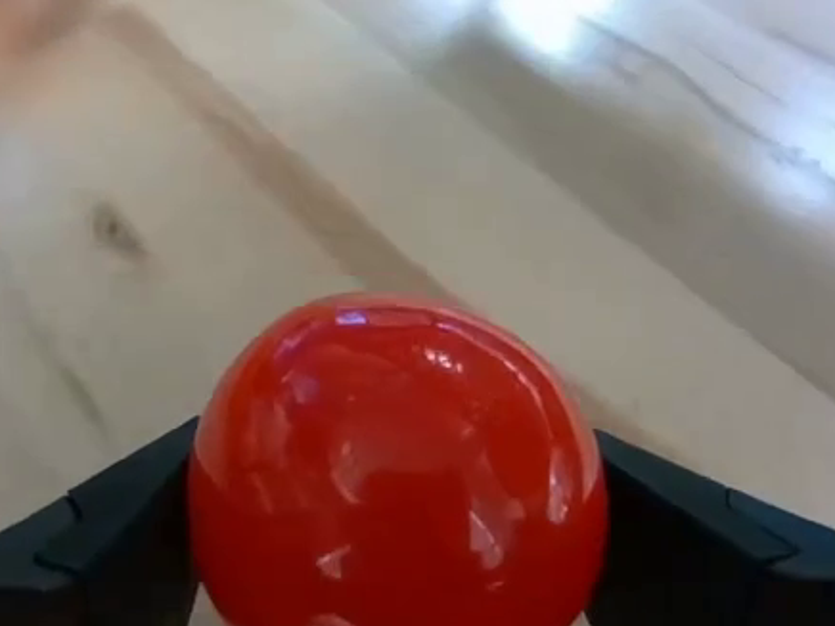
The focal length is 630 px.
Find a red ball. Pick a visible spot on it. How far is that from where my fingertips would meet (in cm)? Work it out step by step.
Where the fingertips would meet: at (390, 448), depth ~ 10.9 cm
Red ball: at (397, 487), depth ~ 7.0 cm
Ahead = object depth - fingertip depth = 7.0 - 10.9 = -3.9 cm
Right of the fingertips ~ -0.3 cm
Down from the fingertips ~ -0.2 cm
Total distance = sqrt(ahead**2 + right**2 + down**2) = sqrt((-3.9)**2 + (-0.3)**2 + (-0.2)**2) = 3.9 cm
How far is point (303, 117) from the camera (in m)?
0.166
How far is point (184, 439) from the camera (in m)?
0.092
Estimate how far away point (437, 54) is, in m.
0.177
